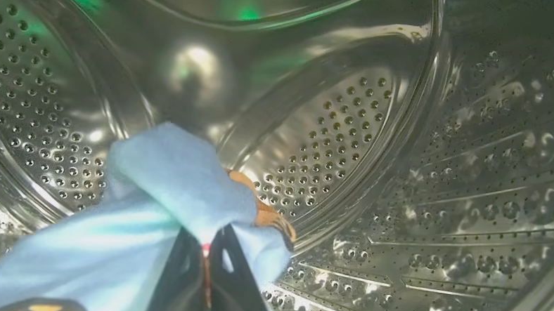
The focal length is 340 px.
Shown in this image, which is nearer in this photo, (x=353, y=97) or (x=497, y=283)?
(x=497, y=283)

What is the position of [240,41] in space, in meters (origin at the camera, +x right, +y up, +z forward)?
(-0.037, 0.110, 0.345)

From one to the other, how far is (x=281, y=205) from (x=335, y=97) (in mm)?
143

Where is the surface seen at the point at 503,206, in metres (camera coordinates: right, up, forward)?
(0.182, -0.043, 0.309)

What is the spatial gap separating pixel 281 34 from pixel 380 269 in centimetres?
25.9

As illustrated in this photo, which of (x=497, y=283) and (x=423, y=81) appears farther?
(x=423, y=81)

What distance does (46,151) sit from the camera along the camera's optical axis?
1.159 ft

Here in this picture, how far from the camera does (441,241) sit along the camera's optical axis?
34.1 centimetres

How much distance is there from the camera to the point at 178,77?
0.341 m

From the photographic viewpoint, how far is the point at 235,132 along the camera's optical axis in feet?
1.236

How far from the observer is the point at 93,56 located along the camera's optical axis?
1.064 ft

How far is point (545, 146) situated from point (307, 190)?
22.7 cm

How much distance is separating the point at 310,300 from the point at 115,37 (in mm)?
341

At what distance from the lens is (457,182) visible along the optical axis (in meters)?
0.351

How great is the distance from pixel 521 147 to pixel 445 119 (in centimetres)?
8.2

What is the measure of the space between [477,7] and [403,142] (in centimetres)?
14.5

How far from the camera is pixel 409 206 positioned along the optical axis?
389mm

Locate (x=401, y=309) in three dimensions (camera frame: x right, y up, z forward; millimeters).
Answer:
(114, -143, 329)

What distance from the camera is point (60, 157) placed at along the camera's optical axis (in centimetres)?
36.1

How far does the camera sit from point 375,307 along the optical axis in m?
0.345
